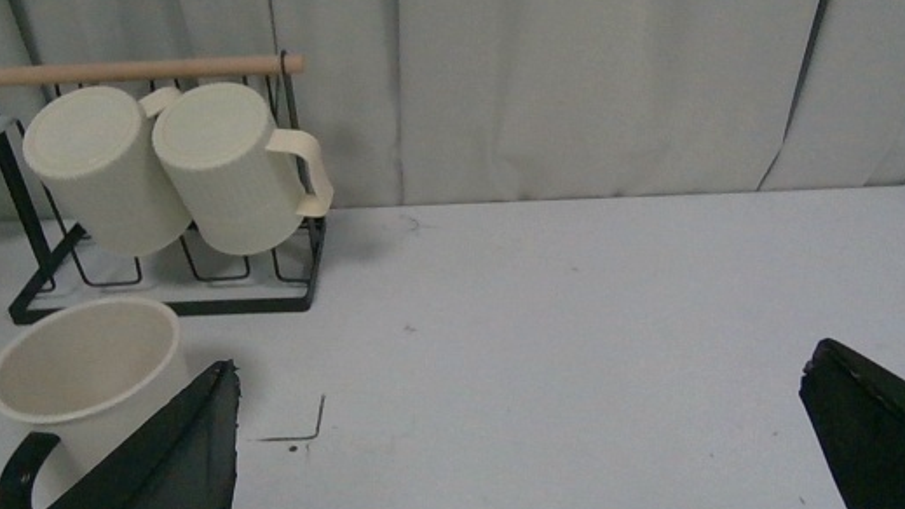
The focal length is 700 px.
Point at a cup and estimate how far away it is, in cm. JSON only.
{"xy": [220, 147], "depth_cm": 42.3}
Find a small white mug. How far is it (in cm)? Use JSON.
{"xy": [84, 375], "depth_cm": 40.4}
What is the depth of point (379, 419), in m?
0.431
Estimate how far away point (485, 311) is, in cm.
51.9
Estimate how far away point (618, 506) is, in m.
0.373
